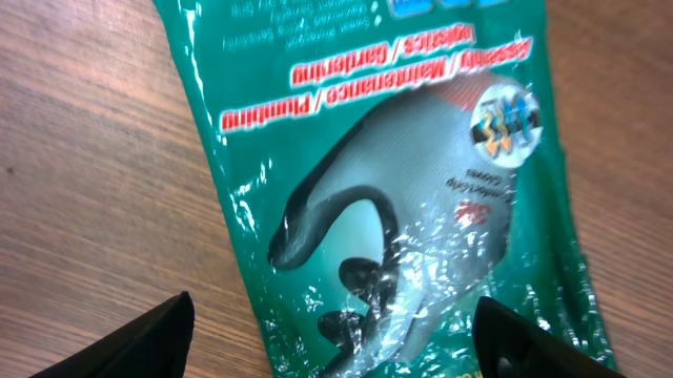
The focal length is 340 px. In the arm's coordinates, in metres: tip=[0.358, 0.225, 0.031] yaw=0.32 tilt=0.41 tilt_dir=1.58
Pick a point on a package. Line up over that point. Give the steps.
Package: at (372, 101)
Spot straight below the gripper: (323, 282)
Gap right in the picture ≈ 0.017 m
Gap up in the picture ≈ 0.065 m
Picture right, in the arm's axes = (cos(yaw), sin(yaw)) = (cos(0.32), sin(0.32)) = (0.949, 0.315)
Picture up, in the arm's axes = (-sin(yaw), cos(yaw)) = (-0.315, 0.949)
Move = gap right × picture right + gap up × picture up = 0.017 × (0.949, 0.315) + 0.065 × (-0.315, 0.949) = (-0.004, 0.067) m
Target = tip + move = (0.358, 0.225) + (-0.004, 0.067) = (0.354, 0.292) m
Length of the move = √((-0.004)² + 0.067²) = 0.067 m
Lined up to begin with (within 0.02 m)? 0.067 ≥ 0.02, so no
